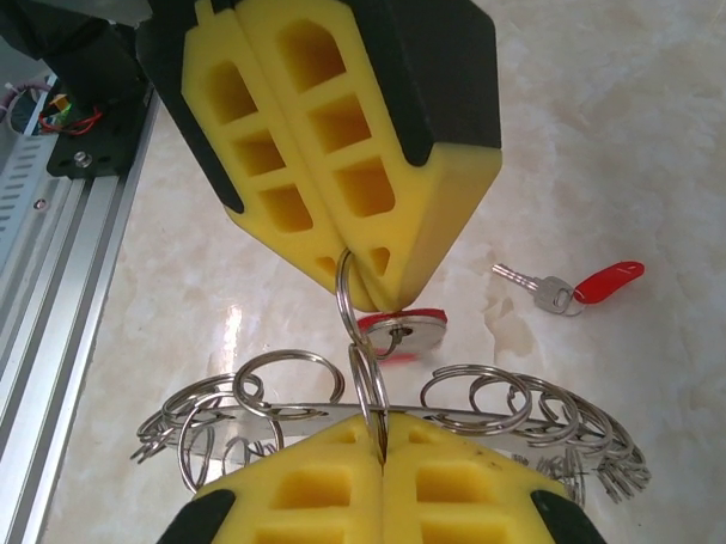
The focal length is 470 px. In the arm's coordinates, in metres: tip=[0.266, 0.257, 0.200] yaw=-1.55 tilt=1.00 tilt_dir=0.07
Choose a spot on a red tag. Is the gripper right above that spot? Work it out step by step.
Red tag: at (611, 282)
Going straight down, the gripper lands at: (413, 508)
Gap right in the image: about 0.129 m
Gap up in the image: about 0.121 m
Image right, in the arm's axes = (cos(yaw), sin(yaw)) = (cos(-1.55), sin(-1.55)) = (0.021, -1.000)
Image up, in the arm's axes = (-sin(yaw), cos(yaw)) = (1.000, 0.021)
Move = gap right * image right + gap up * image up = 0.129 * (0.021, -1.000) + 0.121 * (1.000, 0.021) = (0.124, -0.126) m
New position = tip + move = (0.266, 0.257) + (0.124, -0.126) = (0.390, 0.131) m
Length of the move = sqrt(0.124^2 + (-0.126)^2) = 0.177 m
Lined up (within 0.02 m)? 0.177 >= 0.02, so no
